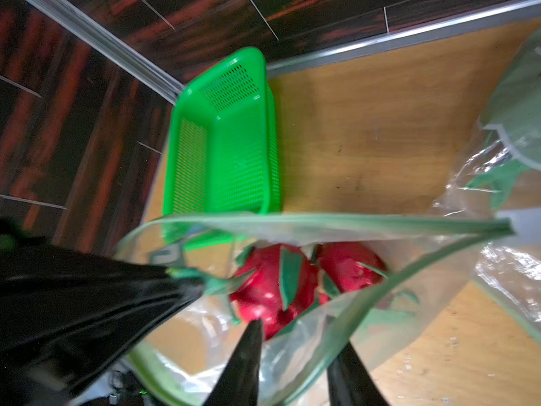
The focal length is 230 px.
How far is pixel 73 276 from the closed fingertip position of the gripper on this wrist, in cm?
9.6

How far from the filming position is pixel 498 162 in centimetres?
22.8

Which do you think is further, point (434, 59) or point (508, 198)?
point (434, 59)

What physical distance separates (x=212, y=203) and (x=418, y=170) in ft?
1.43

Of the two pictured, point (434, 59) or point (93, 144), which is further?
point (93, 144)

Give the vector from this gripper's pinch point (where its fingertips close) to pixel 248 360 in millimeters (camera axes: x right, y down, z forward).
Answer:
(-15, -3, -22)

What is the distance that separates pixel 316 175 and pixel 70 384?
385mm

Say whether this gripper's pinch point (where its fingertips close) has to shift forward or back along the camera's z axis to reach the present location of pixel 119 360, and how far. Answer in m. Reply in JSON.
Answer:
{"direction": "forward", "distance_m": 0.032}

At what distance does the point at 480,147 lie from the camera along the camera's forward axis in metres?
0.24

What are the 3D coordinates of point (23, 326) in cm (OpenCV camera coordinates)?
(-9.2, 4.3, 9.3)

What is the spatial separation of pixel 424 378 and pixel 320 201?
10.64 inches

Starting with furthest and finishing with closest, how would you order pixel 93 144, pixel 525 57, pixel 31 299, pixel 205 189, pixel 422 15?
1. pixel 93 144
2. pixel 205 189
3. pixel 422 15
4. pixel 525 57
5. pixel 31 299

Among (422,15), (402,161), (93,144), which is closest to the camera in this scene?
(402,161)

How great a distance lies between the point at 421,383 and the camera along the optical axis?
0.28 metres

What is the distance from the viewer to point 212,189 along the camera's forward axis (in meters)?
0.57

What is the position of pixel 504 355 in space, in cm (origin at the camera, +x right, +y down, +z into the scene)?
(26.9, 16.3, 24.2)

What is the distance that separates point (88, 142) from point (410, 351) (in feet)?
2.79

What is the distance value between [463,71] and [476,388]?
0.41 meters

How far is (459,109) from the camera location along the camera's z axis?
32.1cm

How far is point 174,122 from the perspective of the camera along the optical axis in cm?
56.4

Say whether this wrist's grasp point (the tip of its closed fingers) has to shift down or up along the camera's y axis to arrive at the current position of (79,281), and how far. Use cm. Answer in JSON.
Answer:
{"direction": "up", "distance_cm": 1.8}

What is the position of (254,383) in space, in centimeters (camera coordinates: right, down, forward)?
(-0.5, 5.6, 7.6)

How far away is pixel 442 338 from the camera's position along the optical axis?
0.903 feet

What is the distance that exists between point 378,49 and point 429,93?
140 millimetres

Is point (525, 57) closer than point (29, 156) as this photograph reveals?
Yes

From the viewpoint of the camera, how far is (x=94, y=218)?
69.0 cm

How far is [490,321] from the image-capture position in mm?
254
